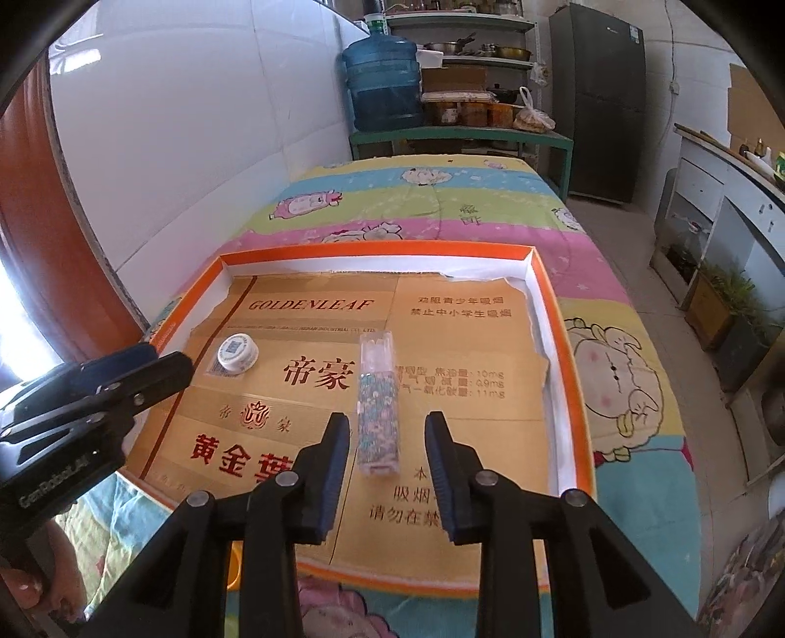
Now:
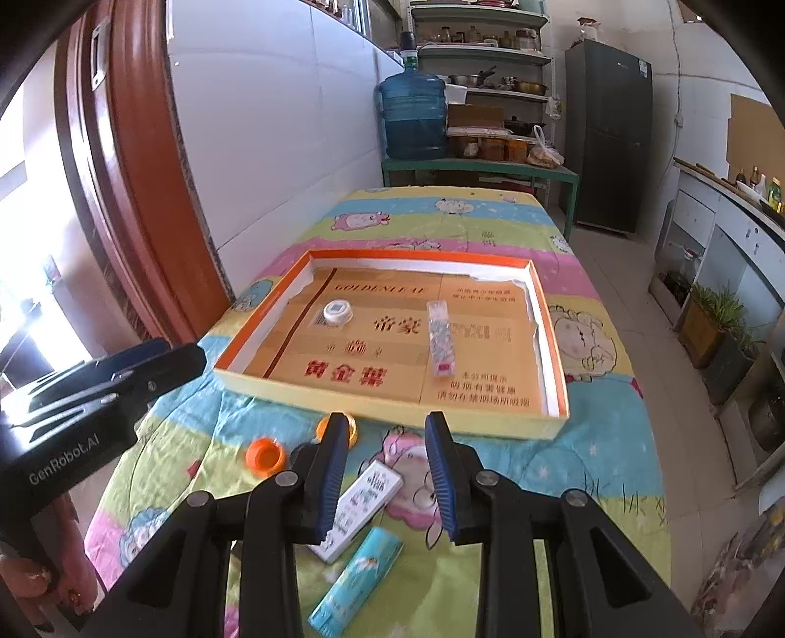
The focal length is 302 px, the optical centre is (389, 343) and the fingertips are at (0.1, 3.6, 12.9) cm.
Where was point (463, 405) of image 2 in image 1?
[412, 533]
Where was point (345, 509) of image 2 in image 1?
out of view
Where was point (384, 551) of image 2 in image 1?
out of view
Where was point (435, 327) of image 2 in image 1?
[368, 388]
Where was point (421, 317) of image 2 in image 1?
[354, 359]
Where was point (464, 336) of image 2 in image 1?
[424, 393]
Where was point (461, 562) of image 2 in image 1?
out of view
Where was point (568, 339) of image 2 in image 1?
[595, 381]
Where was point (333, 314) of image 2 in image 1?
[228, 359]
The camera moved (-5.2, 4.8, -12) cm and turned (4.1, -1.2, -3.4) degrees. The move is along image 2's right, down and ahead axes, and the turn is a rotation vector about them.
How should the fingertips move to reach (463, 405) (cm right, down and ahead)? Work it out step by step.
Match in image 1: (412, 533)
Lens distortion: too large to triangulate
Depth: about 23.4 cm
Right of the camera: about 5.9 cm
Down from the camera: about 5.0 cm
Offset = (right, down, depth) - fingertips = (5.9, 5.0, 23.4) - (0.1, 3.6, 12.9) = (5.8, 1.4, 10.5) cm
Between the fingers? no
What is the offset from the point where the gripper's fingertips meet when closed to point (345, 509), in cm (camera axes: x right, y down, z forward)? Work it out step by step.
Match in image 1: out of view, so can't triangulate
Depth: about 17.2 cm
Right of the camera: about -2.8 cm
Down from the camera: about 10.7 cm
Offset = (right, down, depth) - fingertips = (-2.8, 10.7, 17.2) - (0.1, 3.6, 12.9) = (-2.9, 7.1, 4.3) cm
Between the fingers? no
